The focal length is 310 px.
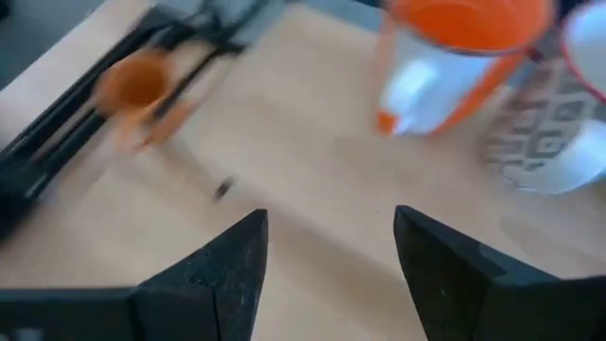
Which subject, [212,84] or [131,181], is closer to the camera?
[131,181]

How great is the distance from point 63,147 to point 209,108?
207 millimetres

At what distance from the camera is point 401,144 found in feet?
1.33

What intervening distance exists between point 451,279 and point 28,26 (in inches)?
100.01

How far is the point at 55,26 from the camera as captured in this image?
5.867 feet

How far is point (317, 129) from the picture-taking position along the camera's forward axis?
0.42m

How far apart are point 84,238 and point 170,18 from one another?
35.7cm

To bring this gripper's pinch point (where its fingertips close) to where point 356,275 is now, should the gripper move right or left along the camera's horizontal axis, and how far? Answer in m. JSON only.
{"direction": "right", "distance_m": 0.050}

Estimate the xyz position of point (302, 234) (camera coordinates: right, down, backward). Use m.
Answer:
(0.000, 0.075, -0.369)

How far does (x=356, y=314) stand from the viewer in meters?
0.33

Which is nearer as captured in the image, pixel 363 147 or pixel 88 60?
pixel 363 147

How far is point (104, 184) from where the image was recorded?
410mm

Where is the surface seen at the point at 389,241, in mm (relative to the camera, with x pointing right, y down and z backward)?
(102, 81, -360)

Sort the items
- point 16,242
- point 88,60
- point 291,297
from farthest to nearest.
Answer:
point 88,60 → point 16,242 → point 291,297

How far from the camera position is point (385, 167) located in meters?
0.40

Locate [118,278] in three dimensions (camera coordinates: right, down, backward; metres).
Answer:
(-0.218, 0.127, -0.361)

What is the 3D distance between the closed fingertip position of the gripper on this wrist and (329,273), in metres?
0.26

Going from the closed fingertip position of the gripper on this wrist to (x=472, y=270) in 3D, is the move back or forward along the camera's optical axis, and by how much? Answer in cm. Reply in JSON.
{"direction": "back", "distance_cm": 4.4}

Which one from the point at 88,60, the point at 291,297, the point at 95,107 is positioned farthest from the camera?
the point at 88,60

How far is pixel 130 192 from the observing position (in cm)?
40.3

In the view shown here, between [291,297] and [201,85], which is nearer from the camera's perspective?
[291,297]

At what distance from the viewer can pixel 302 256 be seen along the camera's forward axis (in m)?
0.36

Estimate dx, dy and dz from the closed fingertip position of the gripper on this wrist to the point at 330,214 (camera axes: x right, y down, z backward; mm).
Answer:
(24, 34, -267)

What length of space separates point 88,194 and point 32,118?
0.566ft

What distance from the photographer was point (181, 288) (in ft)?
0.18

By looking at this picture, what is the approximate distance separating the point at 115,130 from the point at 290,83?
0.26 metres
